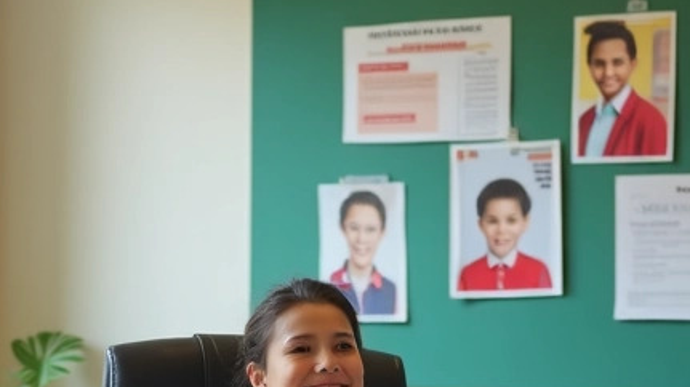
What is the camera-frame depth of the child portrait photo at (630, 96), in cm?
431.6
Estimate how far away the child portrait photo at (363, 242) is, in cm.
457.4
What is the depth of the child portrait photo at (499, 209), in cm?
443.4
